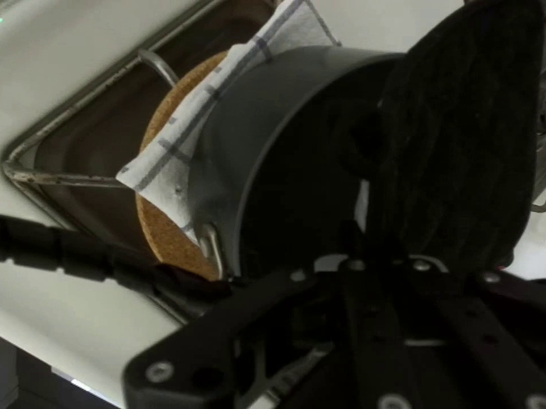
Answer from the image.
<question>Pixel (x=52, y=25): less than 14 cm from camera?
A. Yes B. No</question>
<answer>B. No</answer>
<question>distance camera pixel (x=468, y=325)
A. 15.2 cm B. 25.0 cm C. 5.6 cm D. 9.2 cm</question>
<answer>D. 9.2 cm</answer>
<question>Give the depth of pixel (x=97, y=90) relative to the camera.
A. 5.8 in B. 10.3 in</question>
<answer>B. 10.3 in</answer>
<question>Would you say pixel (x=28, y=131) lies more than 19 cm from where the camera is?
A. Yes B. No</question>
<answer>A. Yes</answer>
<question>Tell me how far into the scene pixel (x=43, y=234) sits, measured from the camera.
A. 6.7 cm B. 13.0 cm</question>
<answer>B. 13.0 cm</answer>
